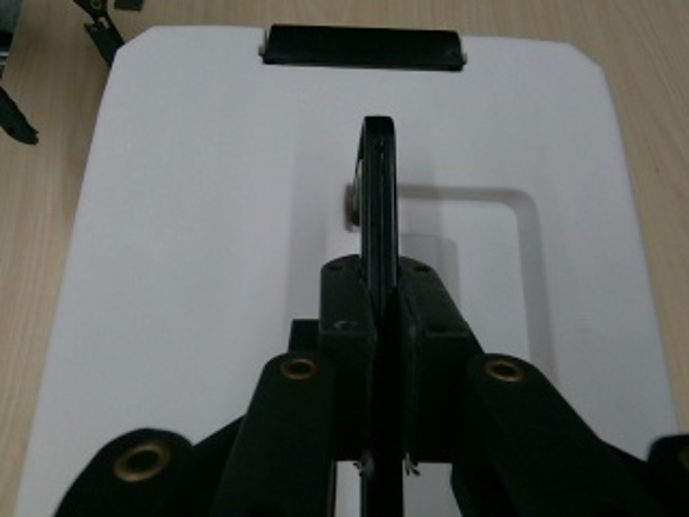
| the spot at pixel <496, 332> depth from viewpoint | 12.8 cm |
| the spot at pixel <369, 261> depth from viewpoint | 9.6 cm |
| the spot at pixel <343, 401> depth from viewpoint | 7.6 cm |
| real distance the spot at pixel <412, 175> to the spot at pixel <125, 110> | 9.3 cm |
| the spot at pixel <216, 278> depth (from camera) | 12.2 cm |
